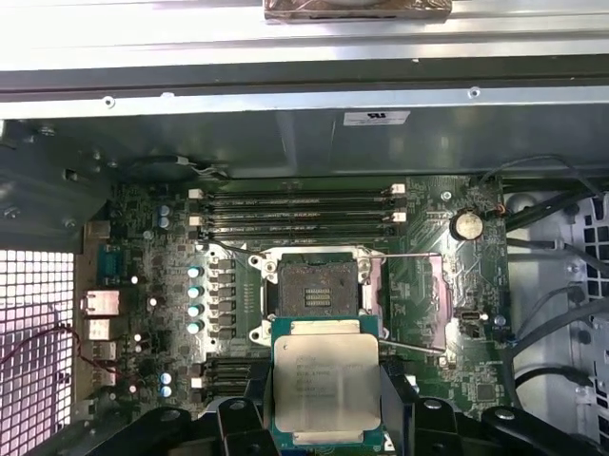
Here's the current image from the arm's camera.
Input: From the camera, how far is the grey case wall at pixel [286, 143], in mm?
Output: Approx. 216mm
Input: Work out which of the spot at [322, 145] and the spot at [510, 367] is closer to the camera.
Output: The spot at [322, 145]
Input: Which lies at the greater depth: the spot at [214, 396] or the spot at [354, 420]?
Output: The spot at [214, 396]
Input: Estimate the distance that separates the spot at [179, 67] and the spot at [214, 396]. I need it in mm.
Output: Approx. 226mm
